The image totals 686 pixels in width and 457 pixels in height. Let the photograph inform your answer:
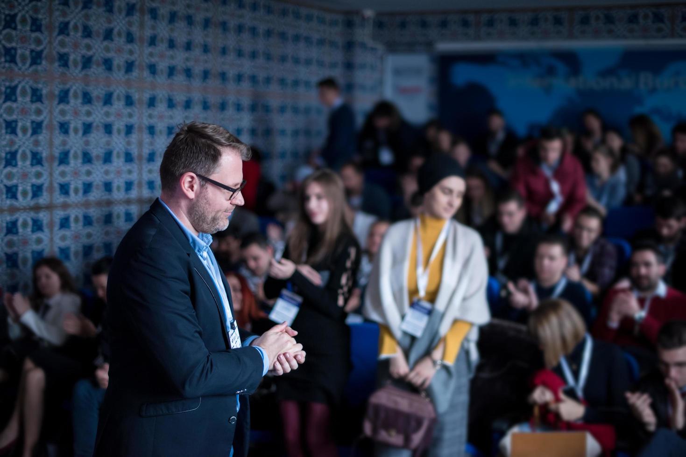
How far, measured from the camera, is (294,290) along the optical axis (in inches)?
135

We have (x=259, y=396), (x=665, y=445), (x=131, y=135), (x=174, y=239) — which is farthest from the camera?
(x=131, y=135)

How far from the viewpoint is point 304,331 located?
3396mm

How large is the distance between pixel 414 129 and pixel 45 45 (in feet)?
15.4

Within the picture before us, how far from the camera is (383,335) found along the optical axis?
3.30 m

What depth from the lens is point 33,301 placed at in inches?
183

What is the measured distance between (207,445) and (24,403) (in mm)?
2431

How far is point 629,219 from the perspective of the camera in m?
6.16

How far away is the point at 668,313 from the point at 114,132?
12.6 ft

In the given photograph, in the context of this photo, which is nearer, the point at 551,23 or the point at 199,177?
the point at 199,177

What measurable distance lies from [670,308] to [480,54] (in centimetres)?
506

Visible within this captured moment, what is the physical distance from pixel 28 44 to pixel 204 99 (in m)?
1.95

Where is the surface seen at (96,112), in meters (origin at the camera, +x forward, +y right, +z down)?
(5.18, -1.71, -0.80)

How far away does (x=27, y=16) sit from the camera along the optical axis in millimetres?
4508

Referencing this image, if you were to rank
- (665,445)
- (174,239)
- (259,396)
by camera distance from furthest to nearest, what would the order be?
1. (259,396)
2. (665,445)
3. (174,239)

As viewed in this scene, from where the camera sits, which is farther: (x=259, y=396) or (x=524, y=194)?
(x=524, y=194)

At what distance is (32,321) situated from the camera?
4273mm

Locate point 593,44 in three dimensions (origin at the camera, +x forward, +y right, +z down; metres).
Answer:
(7.96, 2.67, -1.97)

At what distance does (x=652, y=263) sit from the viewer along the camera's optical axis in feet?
14.0

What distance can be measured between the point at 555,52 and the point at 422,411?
605 cm

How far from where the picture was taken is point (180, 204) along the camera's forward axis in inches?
76.1

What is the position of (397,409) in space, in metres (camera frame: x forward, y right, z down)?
(3.20, 0.23, 0.78)

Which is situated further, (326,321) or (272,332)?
(326,321)
